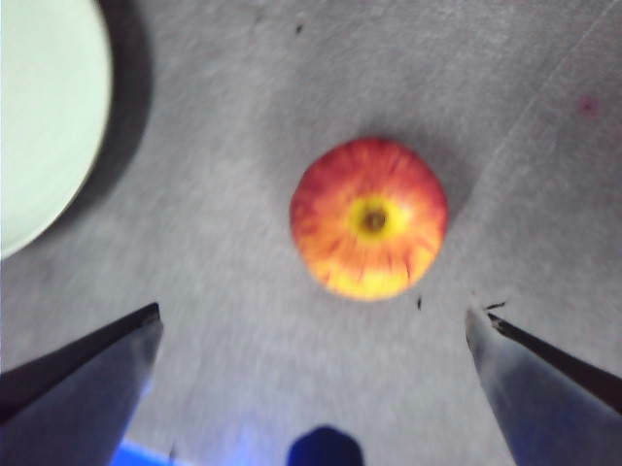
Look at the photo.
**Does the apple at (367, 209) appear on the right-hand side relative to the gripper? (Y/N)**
Y

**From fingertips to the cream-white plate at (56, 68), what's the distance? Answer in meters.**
The gap is 0.238 meters.

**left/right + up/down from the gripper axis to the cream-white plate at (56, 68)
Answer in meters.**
You'd move 0.156 meters left and 0.069 meters up.

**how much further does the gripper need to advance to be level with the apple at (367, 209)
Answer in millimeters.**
57 millimeters forward.

